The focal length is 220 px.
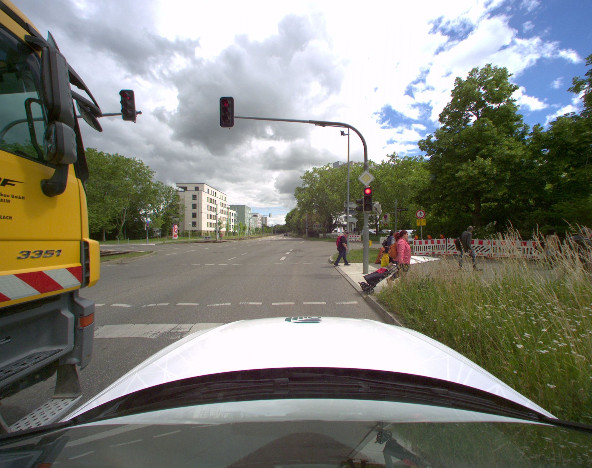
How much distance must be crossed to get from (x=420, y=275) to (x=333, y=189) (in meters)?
41.6

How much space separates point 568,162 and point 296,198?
35.1m

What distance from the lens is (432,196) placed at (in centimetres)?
1514

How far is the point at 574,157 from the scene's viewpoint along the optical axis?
11.0 meters

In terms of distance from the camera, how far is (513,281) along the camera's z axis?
3264mm

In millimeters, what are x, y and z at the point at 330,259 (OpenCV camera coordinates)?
(1575, 1372, 11610)

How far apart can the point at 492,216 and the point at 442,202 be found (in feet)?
13.1

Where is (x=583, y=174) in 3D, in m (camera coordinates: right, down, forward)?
(12.96, -2.60, 10.12)

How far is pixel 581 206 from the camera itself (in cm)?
1018

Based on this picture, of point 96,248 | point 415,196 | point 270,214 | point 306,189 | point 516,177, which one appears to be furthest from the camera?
point 270,214

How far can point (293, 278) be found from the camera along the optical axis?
7.44 m

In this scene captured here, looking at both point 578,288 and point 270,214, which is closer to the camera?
point 578,288

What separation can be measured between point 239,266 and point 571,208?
51.0 ft

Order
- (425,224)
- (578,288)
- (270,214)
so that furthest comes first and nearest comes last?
1. (270,214)
2. (425,224)
3. (578,288)

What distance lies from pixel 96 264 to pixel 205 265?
9.82m

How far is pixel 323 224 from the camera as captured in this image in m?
53.9

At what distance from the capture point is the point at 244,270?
9200 millimetres

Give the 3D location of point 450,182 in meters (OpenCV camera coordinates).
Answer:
(9.75, -3.22, 14.39)

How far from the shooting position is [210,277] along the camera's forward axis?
7.80 metres

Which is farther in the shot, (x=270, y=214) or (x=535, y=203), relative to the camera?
(x=270, y=214)

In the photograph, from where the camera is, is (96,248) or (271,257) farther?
(271,257)

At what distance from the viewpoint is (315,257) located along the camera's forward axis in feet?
44.7

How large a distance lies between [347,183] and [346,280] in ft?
27.8
